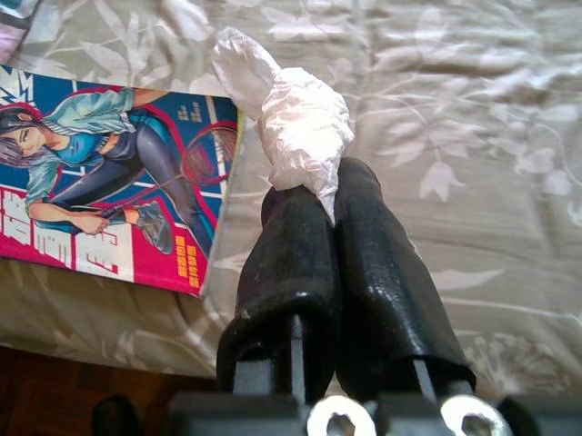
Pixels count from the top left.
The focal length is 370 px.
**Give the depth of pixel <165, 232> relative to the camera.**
275 mm

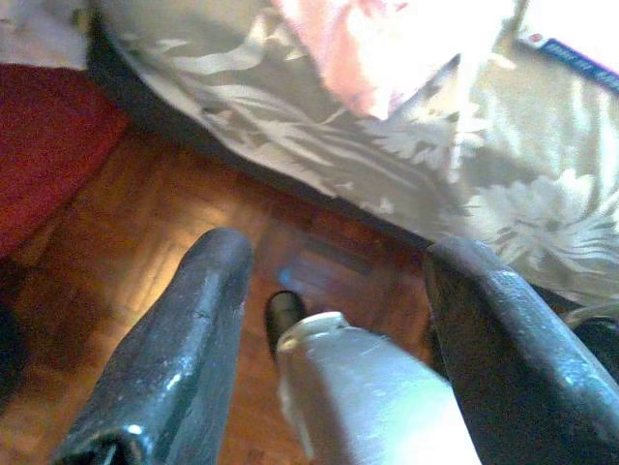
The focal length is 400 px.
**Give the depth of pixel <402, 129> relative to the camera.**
309 mm

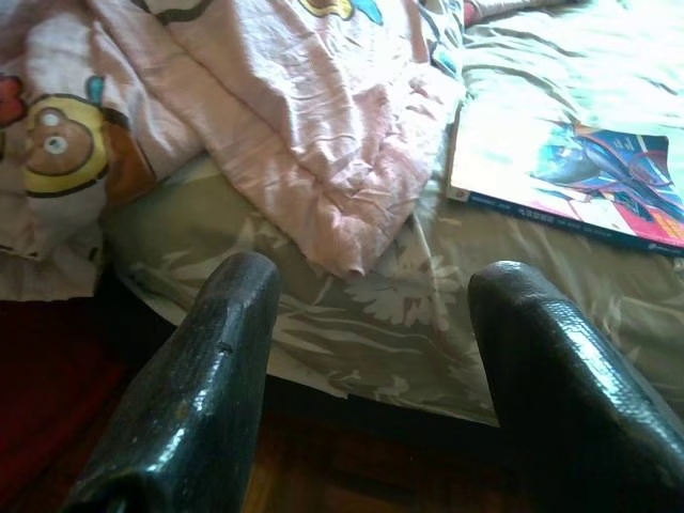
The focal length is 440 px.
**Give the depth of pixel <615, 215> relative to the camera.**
381 mm

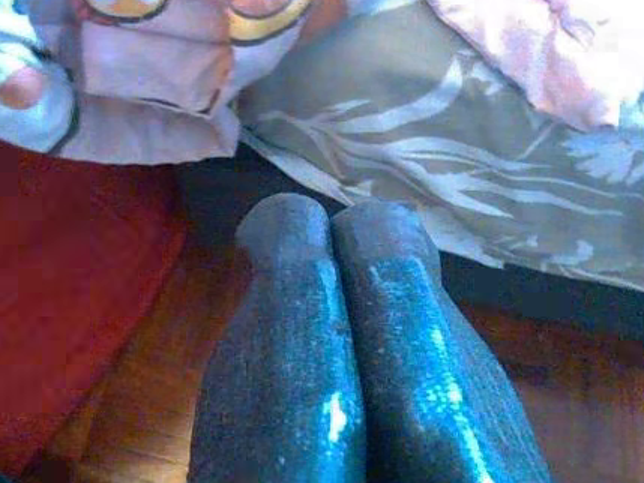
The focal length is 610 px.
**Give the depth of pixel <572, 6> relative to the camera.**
390 mm

